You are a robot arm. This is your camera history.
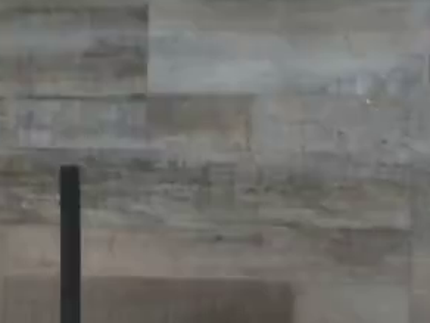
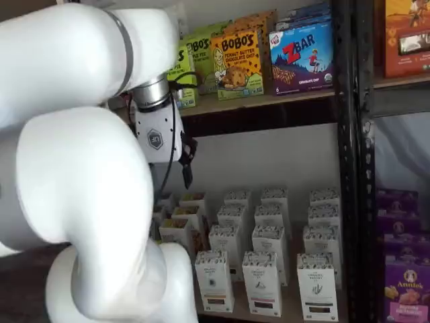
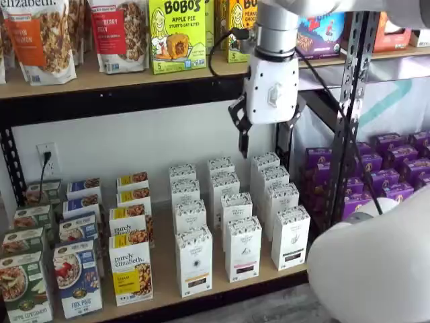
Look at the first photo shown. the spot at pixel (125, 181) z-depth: 0.833 meters
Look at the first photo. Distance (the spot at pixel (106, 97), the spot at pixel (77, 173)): 0.076 meters
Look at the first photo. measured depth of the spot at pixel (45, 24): 0.853 meters
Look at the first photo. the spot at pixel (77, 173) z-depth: 0.837 meters
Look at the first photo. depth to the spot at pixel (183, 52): 0.841 meters
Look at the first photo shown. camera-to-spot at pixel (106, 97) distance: 0.842 meters
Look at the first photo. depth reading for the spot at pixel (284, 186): 0.820 meters
